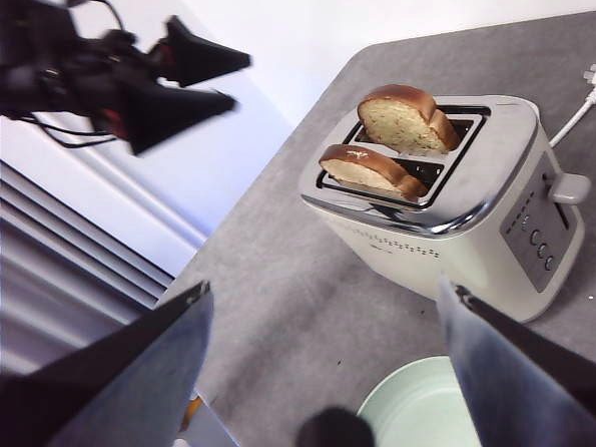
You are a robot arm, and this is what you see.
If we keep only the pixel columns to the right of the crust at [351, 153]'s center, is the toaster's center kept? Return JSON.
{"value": "yes"}
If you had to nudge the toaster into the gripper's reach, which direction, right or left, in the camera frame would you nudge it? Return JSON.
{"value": "left"}
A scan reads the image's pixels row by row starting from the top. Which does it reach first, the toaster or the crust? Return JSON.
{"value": "the crust"}
